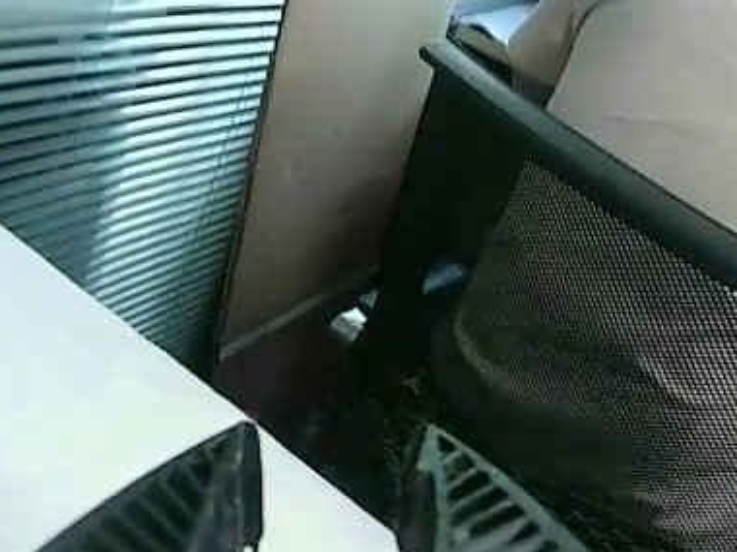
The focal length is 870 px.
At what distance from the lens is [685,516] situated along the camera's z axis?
0.724 metres

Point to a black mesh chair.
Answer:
[602, 349]

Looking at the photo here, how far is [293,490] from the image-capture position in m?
0.461

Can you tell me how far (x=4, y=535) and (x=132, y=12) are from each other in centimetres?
63.5

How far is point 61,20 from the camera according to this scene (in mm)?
817

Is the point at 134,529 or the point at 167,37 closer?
the point at 134,529

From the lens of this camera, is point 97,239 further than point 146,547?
Yes

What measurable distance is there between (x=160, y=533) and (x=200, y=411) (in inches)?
15.11

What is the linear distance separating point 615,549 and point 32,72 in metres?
0.677

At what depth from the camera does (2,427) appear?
421 millimetres

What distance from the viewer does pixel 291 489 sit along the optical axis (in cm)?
46.2

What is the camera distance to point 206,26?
969 mm

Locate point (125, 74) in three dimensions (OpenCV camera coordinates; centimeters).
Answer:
(-25.6, -21.2, 91.4)

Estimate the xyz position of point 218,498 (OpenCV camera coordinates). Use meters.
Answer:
(-0.021, 0.031, 0.117)

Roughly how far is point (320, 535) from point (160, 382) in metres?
0.125

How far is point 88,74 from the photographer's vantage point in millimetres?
874

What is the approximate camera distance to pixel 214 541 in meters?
0.114
